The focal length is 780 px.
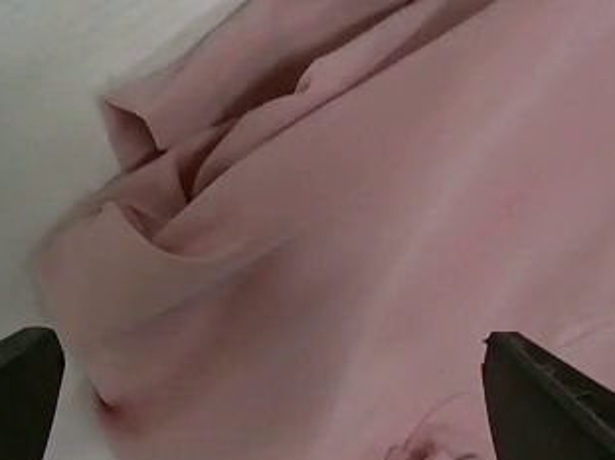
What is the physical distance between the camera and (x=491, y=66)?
224 millimetres

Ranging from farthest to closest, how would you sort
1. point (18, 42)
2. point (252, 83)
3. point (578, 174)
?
point (578, 174) > point (252, 83) > point (18, 42)

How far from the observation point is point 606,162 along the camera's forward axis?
26.9 centimetres

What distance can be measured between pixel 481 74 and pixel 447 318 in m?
0.081

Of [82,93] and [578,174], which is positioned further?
[578,174]

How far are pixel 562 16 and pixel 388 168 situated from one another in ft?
0.222

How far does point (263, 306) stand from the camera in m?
0.231

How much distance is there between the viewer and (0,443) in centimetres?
12.2

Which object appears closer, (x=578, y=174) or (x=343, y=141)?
(x=343, y=141)

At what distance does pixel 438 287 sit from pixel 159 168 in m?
0.094

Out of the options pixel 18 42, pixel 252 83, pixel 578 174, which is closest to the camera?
pixel 18 42

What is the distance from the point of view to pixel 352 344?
232 millimetres

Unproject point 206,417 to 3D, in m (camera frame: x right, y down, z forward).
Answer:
(-0.031, 0.058, 0.238)

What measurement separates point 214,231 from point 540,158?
0.109 m

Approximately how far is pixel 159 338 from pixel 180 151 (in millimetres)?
57

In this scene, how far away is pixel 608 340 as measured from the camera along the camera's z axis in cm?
31.9

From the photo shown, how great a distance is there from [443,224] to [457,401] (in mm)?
80

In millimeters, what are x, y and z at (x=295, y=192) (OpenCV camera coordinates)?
(-3, -10, 220)

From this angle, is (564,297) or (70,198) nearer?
(70,198)

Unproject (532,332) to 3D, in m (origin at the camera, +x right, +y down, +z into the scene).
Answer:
(0.084, 0.038, 0.288)

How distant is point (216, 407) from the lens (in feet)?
0.779

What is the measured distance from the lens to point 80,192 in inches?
8.77

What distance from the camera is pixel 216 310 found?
0.233 meters
